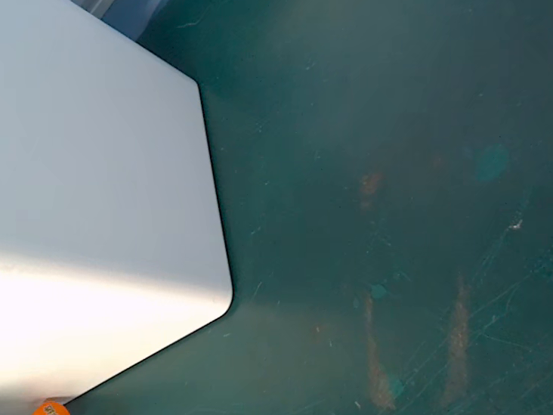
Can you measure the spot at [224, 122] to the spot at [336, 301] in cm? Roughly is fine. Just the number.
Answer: 17
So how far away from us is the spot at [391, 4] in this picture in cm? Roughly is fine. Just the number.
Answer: 32
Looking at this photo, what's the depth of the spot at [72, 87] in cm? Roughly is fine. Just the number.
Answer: 30
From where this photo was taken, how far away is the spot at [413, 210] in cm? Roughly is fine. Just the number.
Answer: 27
